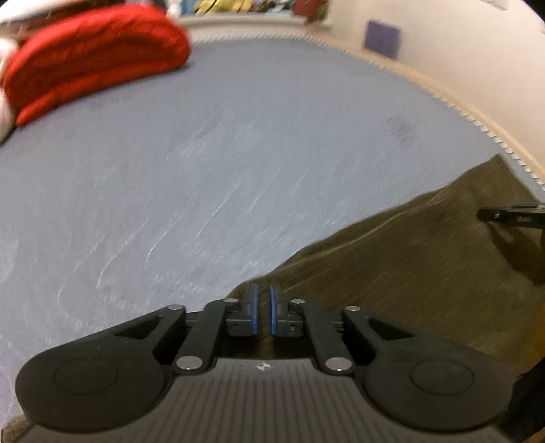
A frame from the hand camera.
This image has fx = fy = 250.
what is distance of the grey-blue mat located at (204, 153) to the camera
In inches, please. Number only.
12.0
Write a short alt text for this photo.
A black gripper over dark fabric spread on a grey surface, with a puffy red item behind.
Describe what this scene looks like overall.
A dark brownish-olive fabric lies across the front of a wide, plain grey surface, with a black gripper over it at the bottom of the view. Another dark tool reaches the fabric from the right edge. A puffy red item sits at the far left, and some blurry colourful things are in the background.
